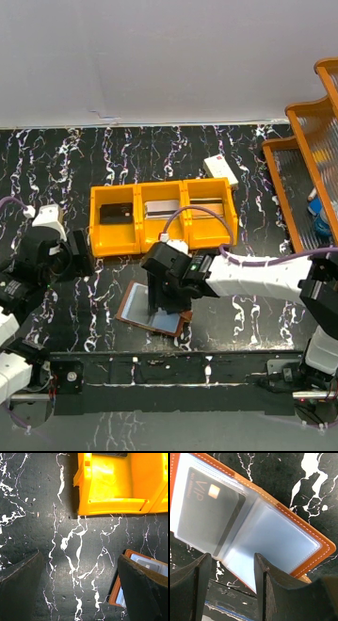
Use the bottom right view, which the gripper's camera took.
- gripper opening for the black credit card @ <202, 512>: 5.3 centimeters
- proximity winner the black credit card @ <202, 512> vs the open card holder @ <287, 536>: The open card holder
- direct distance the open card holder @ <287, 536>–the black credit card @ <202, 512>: 8.1 centimeters
